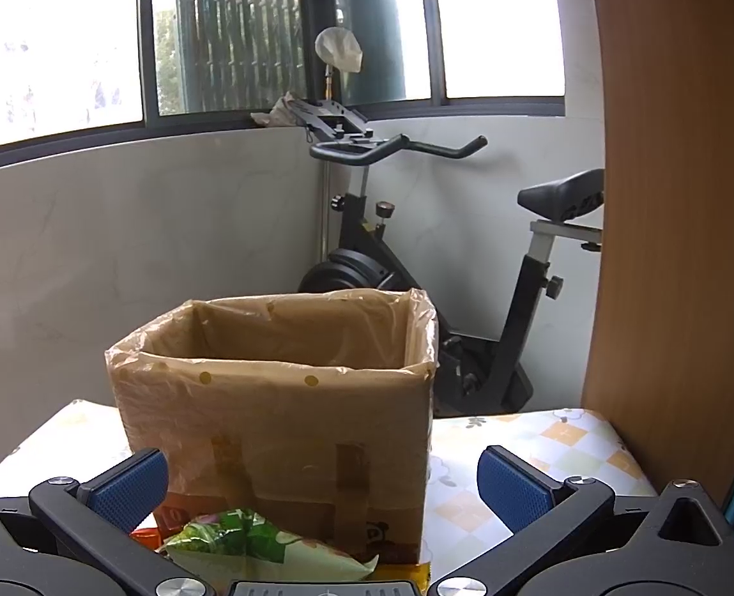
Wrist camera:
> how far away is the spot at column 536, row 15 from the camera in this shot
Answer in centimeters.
124.4 cm
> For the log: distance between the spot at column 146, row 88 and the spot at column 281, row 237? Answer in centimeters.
69.5 cm
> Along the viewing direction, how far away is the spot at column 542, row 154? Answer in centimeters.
125.9 cm
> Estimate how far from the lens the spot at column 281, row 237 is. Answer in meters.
1.632 m
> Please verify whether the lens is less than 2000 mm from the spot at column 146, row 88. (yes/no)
yes
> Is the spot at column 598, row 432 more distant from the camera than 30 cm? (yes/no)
yes
